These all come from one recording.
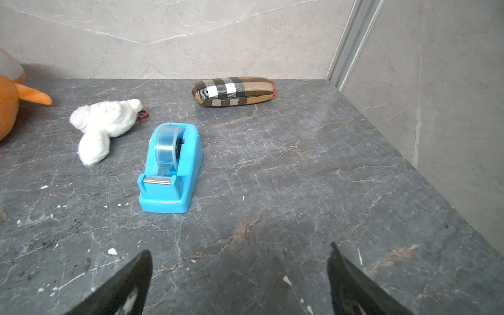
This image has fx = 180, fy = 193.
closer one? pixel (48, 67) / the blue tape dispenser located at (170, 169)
blue tape dispenser located at (170, 169)

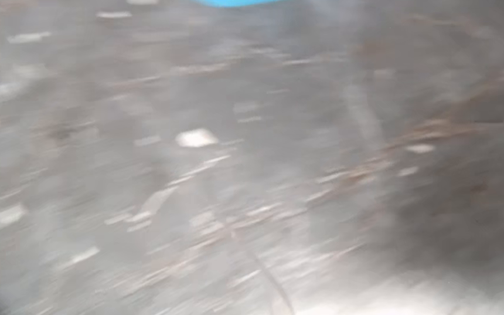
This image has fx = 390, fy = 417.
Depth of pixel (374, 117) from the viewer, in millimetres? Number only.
109

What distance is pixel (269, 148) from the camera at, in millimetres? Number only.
128

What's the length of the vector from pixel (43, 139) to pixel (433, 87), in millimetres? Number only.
154

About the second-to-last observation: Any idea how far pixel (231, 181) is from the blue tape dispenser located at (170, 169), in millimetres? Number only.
74

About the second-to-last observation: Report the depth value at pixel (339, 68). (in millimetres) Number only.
441

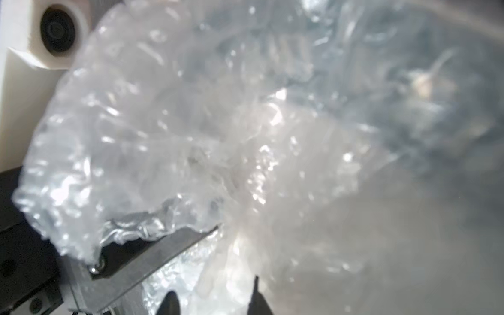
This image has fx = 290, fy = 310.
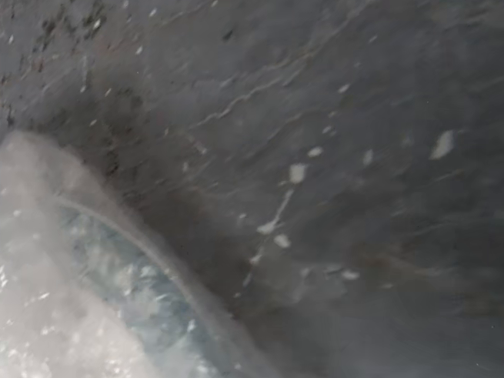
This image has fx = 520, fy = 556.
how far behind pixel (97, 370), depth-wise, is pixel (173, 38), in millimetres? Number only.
36

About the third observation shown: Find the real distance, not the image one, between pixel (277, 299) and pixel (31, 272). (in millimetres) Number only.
99

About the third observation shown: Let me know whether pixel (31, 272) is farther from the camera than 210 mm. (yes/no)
no

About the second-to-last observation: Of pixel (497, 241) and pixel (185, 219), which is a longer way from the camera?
pixel (185, 219)

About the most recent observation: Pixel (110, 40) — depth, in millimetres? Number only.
198

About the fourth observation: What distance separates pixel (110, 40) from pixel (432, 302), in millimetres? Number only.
132

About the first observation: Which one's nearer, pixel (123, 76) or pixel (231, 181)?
pixel (231, 181)

